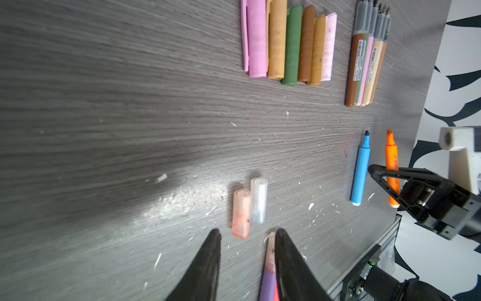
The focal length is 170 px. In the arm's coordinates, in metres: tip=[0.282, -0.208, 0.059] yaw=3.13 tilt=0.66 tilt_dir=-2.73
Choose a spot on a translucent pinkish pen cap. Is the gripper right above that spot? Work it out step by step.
Translucent pinkish pen cap: pixel (243, 196)
Spot straight below the gripper: (208, 201)
Offset right in the picture ≈ 0.025 m
Offset up in the picture ≈ 0.001 m
Picture right, in the arm's axes = (cos(yaw), sin(yaw)) = (cos(3.13), sin(3.13)) = (-1.000, 0.012)
Picture up, in the arm's axes = (-sin(yaw), cos(yaw)) = (-0.012, -1.000)
Move = offset right × picture right + offset up × picture up = 0.025 × (-1.000, 0.012) + 0.001 × (-0.012, -1.000) = (-0.025, -0.001) m
Goal = tip + move = (0.282, -0.208) + (-0.025, -0.001) = (0.257, -0.209) m
Length of the move = √((-0.025)² + (-0.001)²) = 0.025 m
Lined up (within 0.02 m)? 0.025 ≥ 0.02, so no
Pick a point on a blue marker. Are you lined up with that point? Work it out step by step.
Blue marker: pixel (364, 151)
Spot straight below the gripper: (208, 201)
Offset right in the picture ≈ 0.260 m
Offset up in the picture ≈ 0.003 m
Picture right, in the arm's axes = (cos(yaw), sin(yaw)) = (cos(3.13), sin(3.13)) = (-1.000, 0.012)
Picture up, in the arm's axes = (-sin(yaw), cos(yaw)) = (-0.012, -1.000)
Move = offset right × picture right + offset up × picture up = 0.260 × (-1.000, 0.012) + 0.003 × (-0.012, -1.000) = (-0.260, 0.000) m
Goal = tip + move = (0.282, -0.208) + (-0.260, 0.000) = (0.022, -0.208) m
Length of the move = √((-0.260)² + 0.000²) = 0.260 m
Lined up (within 0.02 m)? 0.260 ≥ 0.02, so no
